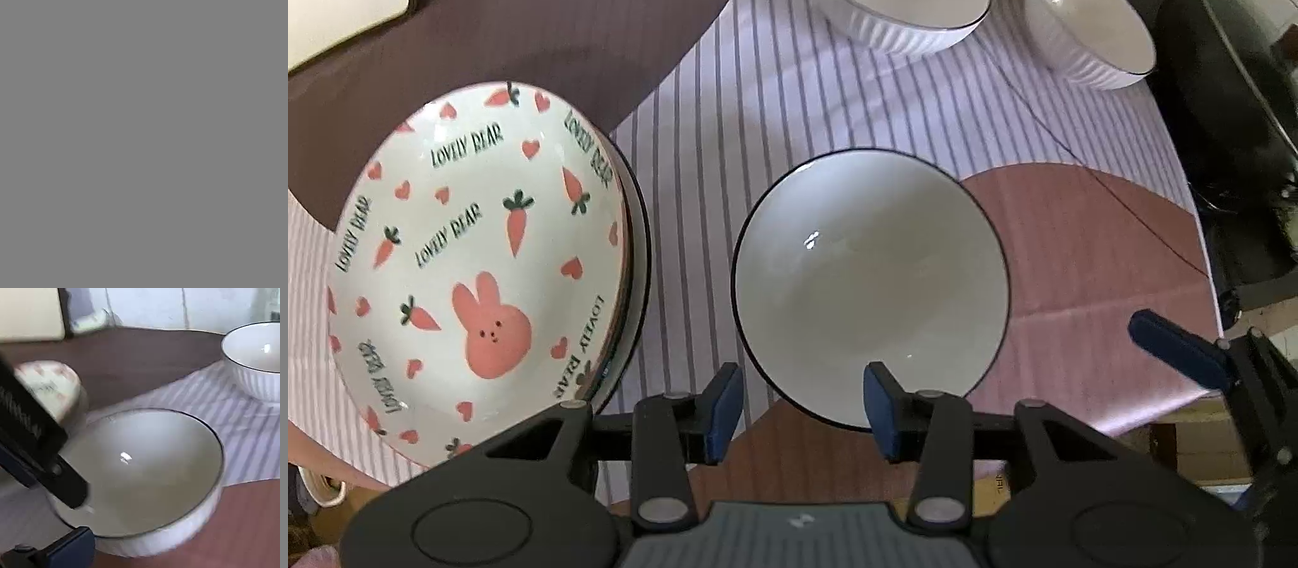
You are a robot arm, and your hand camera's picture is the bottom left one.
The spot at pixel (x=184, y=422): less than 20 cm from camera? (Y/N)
N

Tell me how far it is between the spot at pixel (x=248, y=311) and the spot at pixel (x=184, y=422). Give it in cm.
30.6 cm

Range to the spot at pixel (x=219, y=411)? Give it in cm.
34.5 cm

